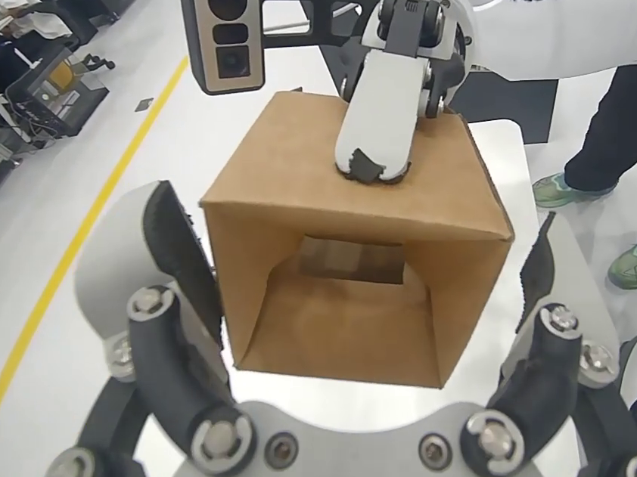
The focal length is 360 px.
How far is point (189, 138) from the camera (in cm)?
201.8
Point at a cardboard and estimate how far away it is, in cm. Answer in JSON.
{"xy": [413, 297], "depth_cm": 13.4}
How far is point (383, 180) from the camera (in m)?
0.10
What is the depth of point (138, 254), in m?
0.08
